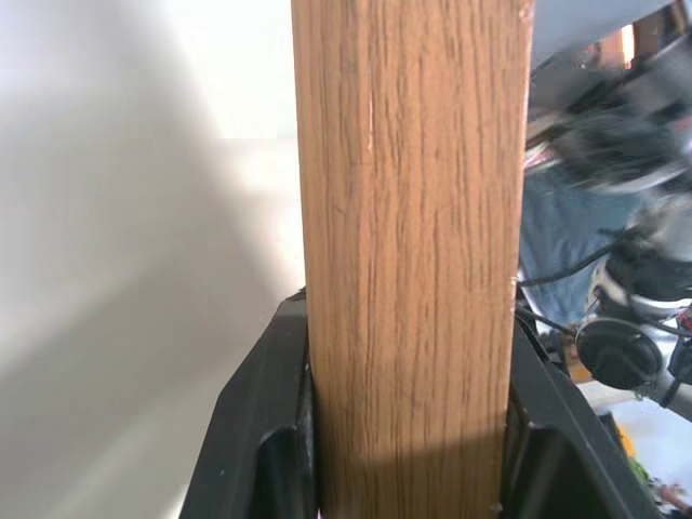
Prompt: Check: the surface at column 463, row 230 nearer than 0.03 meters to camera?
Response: No

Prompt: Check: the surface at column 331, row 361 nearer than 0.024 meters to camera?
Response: No

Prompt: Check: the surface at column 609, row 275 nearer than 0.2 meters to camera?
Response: No

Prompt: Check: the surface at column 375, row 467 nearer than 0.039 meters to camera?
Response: No

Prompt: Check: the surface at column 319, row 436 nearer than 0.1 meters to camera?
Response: Yes

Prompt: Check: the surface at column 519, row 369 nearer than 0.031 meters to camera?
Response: No

